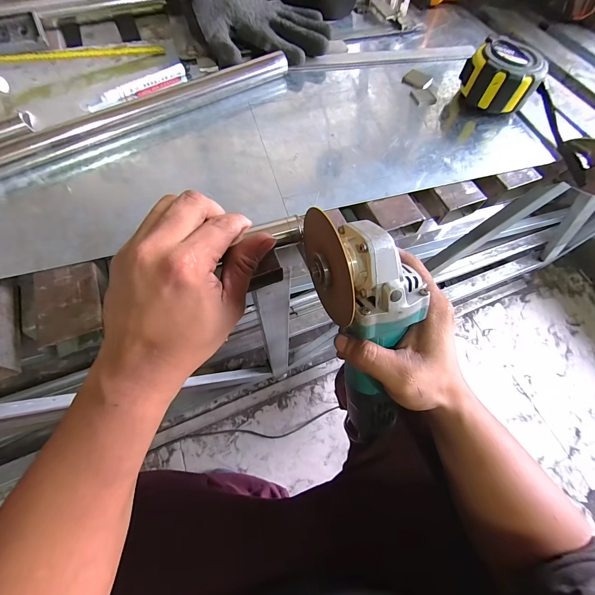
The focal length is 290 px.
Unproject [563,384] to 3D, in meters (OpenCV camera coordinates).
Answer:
(0.961, 0.316, 1.046)

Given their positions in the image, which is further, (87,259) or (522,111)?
(522,111)

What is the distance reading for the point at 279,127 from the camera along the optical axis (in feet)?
1.09

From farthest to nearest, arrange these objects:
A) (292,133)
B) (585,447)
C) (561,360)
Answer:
1. (561,360)
2. (585,447)
3. (292,133)

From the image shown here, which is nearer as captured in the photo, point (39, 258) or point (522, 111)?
point (39, 258)

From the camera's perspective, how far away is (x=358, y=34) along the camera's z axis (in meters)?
0.42

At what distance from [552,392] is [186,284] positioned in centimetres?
134.5

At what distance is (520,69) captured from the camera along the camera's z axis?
1.023 feet

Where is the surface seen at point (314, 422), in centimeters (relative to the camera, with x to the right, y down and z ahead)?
(6.0, 43.1, 99.8)

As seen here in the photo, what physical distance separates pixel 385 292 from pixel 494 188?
21.8 cm

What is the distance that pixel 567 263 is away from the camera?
1267 mm

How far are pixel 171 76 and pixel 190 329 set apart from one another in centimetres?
34.1

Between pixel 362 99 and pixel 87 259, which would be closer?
pixel 87 259

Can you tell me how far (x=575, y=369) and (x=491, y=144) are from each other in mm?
1169

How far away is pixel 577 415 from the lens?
1.00 meters

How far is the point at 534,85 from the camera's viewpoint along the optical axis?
31.8 centimetres

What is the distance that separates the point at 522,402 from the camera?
3.373ft

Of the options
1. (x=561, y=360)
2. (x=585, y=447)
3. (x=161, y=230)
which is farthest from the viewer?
(x=561, y=360)

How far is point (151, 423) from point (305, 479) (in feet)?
2.88

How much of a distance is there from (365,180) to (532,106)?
24.8 cm

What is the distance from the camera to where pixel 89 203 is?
10.98 inches

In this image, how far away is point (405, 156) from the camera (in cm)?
31.9

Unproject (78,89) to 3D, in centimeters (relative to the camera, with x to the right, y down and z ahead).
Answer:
(-26.3, -25.0, 34.7)
